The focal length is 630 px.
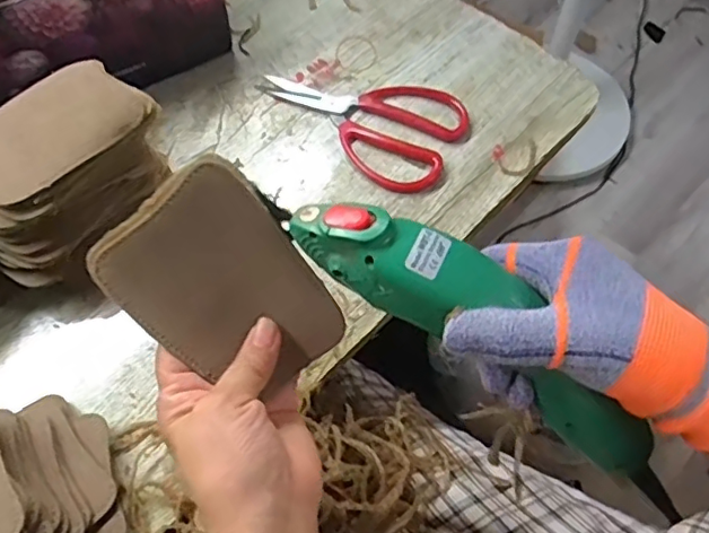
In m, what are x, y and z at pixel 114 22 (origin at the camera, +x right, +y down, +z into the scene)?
(-0.198, -0.201, 0.520)

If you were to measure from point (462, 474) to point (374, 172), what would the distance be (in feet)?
0.823

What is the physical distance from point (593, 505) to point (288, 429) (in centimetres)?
26.6

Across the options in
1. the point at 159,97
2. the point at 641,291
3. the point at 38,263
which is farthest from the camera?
the point at 159,97

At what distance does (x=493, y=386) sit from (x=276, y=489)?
4.58 inches

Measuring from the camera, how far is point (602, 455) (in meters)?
0.328

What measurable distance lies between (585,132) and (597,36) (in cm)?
35.9

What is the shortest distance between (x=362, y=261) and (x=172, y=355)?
0.389 ft

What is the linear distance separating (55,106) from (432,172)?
29.0 cm

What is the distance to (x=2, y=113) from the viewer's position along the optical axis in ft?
1.448

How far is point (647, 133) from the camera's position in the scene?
1.277 meters

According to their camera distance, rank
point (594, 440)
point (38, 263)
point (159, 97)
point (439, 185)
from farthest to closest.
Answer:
point (159, 97) > point (439, 185) > point (38, 263) > point (594, 440)

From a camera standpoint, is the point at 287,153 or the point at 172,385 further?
the point at 287,153

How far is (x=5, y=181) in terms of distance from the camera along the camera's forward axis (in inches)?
16.54

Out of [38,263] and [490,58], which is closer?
[38,263]

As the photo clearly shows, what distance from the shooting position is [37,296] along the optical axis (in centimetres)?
48.3

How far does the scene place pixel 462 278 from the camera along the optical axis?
0.292 meters

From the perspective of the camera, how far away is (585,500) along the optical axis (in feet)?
1.551

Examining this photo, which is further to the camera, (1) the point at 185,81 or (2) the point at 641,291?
(1) the point at 185,81

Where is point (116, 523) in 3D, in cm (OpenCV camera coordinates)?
(-14.2, 15.4, 37.8)

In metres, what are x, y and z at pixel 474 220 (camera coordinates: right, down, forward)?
(0.097, -0.037, 0.508)

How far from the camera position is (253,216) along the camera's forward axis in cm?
31.4

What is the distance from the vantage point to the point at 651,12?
1477 millimetres
